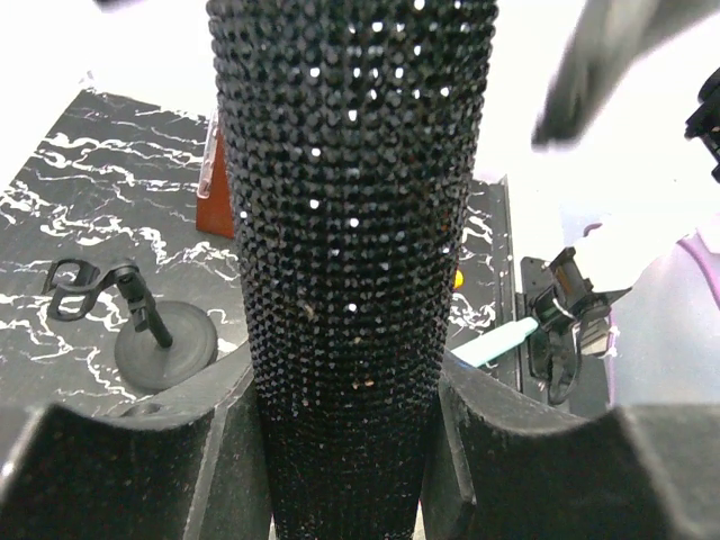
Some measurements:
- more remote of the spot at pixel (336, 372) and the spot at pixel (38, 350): The spot at pixel (38, 350)
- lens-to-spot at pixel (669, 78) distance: 63.4 centimetres
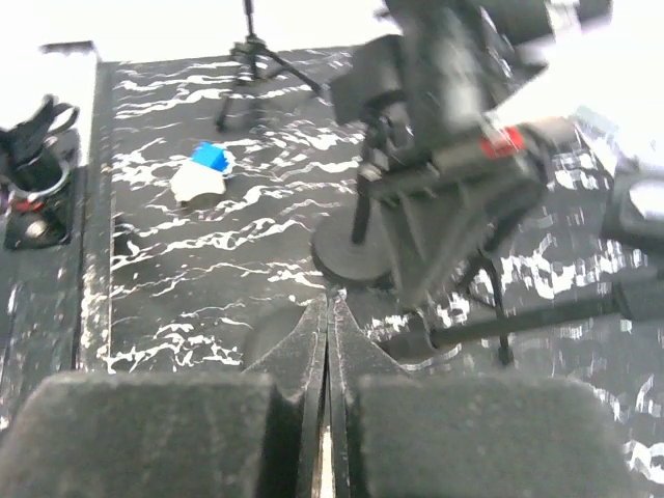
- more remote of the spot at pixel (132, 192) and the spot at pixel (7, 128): The spot at pixel (132, 192)
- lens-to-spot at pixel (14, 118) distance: 40.7 centimetres
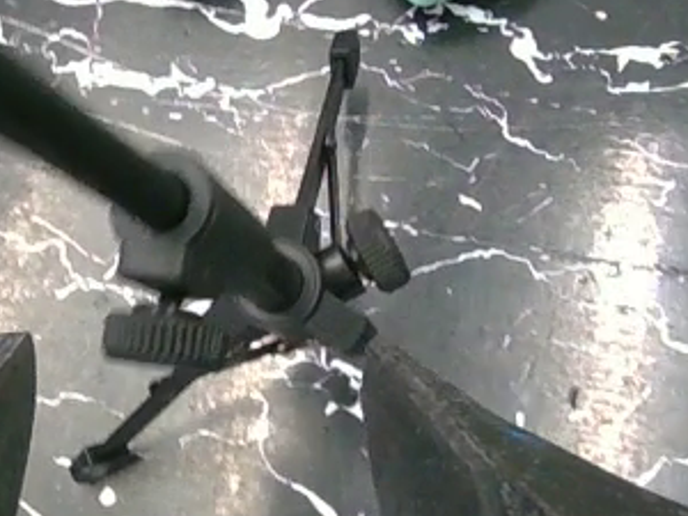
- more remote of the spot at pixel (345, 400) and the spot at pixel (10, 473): The spot at pixel (345, 400)
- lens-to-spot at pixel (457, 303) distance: 32.0 centimetres
